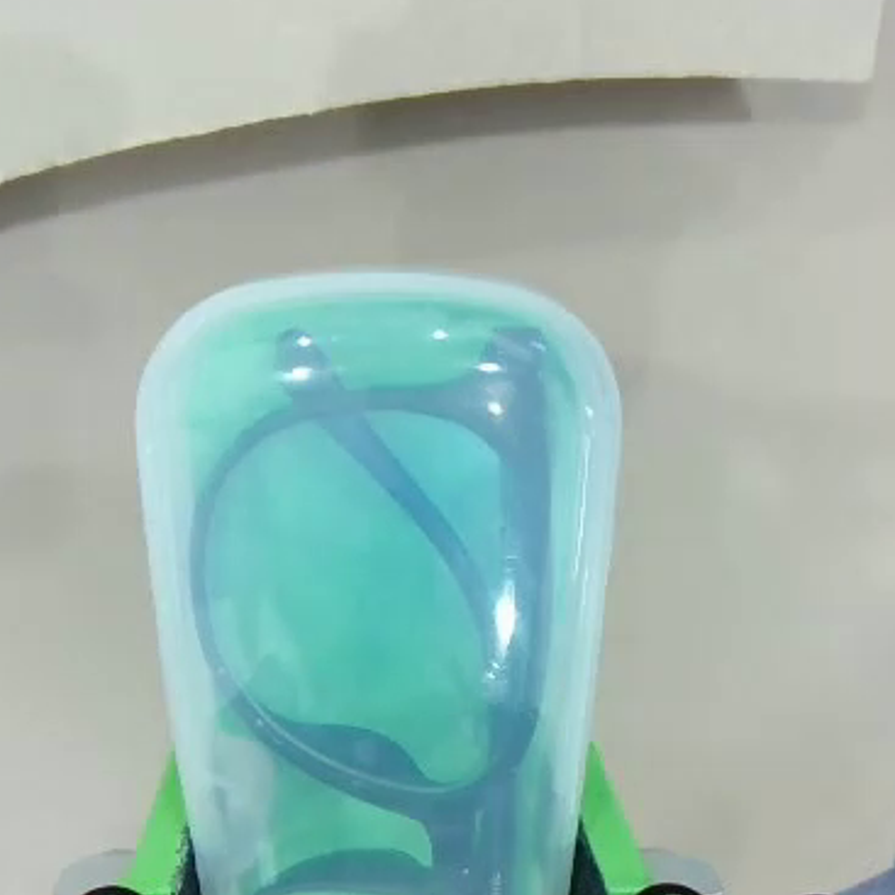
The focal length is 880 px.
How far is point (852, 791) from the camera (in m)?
0.35
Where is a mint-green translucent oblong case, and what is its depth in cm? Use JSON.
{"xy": [381, 449], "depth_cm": 10.4}
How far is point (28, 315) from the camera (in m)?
0.24
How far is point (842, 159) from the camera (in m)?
0.25
